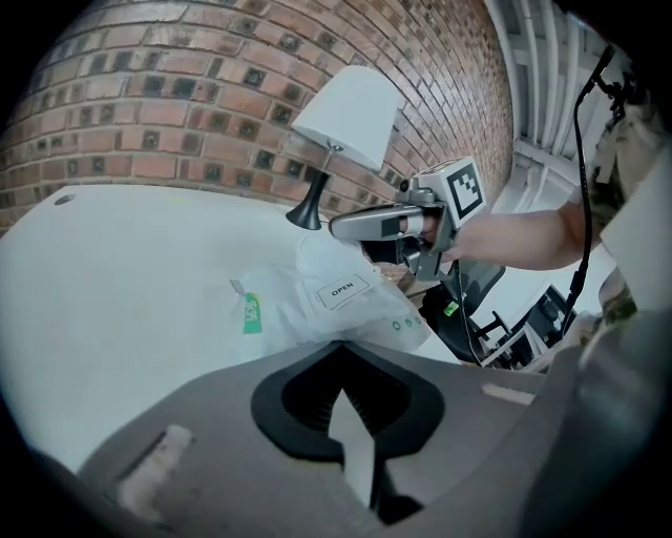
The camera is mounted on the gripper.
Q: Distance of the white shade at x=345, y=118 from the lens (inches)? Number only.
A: 8
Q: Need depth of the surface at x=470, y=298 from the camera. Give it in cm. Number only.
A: 103
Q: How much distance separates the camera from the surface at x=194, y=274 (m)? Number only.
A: 0.15
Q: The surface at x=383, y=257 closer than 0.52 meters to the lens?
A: Yep
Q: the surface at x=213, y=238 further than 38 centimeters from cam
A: Nope
